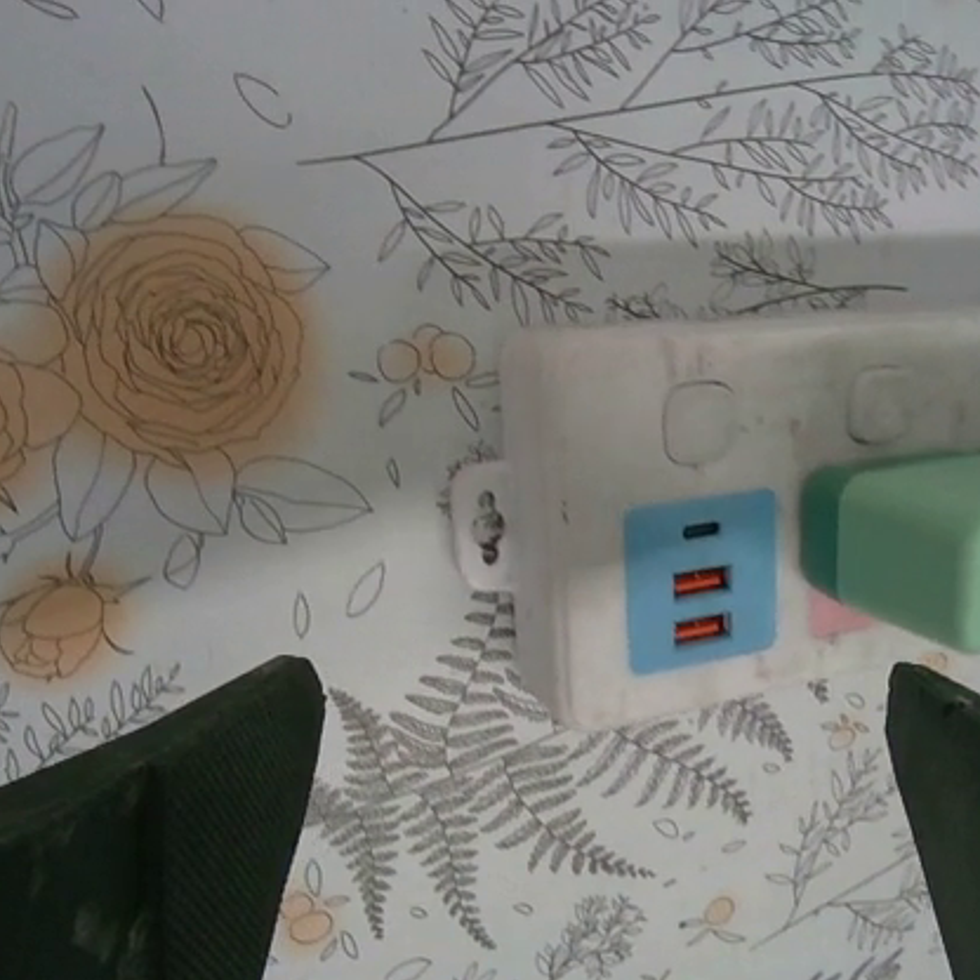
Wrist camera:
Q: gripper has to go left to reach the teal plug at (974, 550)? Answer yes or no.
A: no
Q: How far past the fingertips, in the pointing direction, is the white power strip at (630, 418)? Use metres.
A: Estimated 0.047 metres.
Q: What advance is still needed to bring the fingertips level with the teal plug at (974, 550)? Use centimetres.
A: 1.6 centimetres in the pointing direction.
